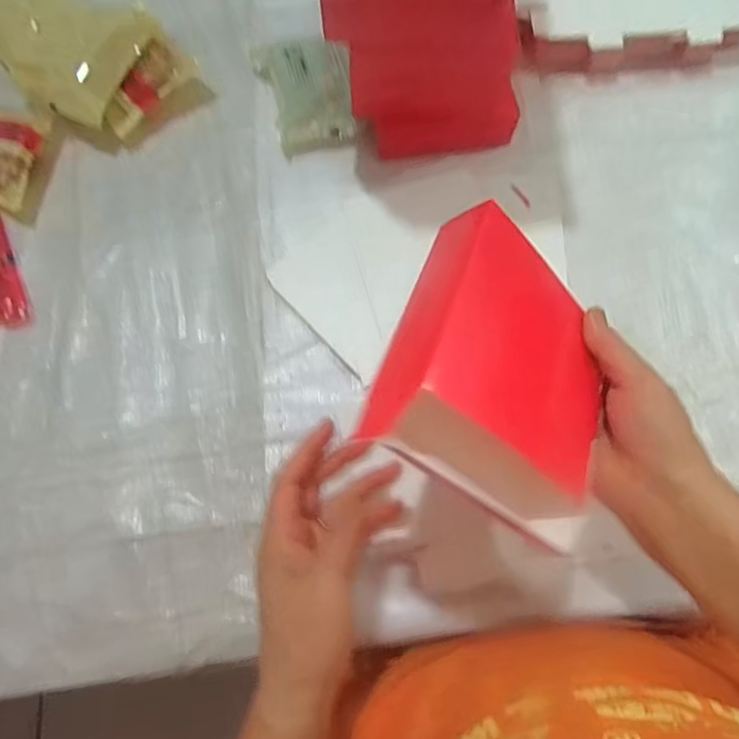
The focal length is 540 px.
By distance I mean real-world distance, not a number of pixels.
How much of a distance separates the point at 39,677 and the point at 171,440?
0.200m

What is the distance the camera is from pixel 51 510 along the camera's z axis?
0.442 meters

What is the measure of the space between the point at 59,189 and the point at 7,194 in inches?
1.62

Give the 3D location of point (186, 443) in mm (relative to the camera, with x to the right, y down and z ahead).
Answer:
(-150, 61, 452)

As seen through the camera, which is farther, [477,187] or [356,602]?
[477,187]

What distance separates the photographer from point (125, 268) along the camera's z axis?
0.496 meters

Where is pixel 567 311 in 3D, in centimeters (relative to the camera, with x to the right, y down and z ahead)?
(12.3, -3.5, 33.2)

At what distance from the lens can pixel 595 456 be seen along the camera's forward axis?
0.319 metres

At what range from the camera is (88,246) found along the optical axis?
50.2cm

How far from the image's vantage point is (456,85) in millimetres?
421

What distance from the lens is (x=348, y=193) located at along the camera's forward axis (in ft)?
1.676

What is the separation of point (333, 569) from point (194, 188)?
380mm

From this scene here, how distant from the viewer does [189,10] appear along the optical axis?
578 millimetres

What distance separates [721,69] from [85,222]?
0.647m

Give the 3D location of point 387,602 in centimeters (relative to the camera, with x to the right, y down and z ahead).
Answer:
(1.4, 17.6, 40.5)

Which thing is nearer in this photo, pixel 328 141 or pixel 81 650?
pixel 81 650

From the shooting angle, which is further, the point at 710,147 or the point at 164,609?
the point at 710,147

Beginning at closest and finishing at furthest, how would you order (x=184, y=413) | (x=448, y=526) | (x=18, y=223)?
1. (x=448, y=526)
2. (x=184, y=413)
3. (x=18, y=223)

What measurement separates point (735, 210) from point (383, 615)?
0.477m

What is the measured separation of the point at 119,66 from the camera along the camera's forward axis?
0.514 metres

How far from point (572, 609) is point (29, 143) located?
0.609 meters

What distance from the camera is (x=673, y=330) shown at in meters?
0.474

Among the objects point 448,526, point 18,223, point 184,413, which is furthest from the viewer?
point 18,223
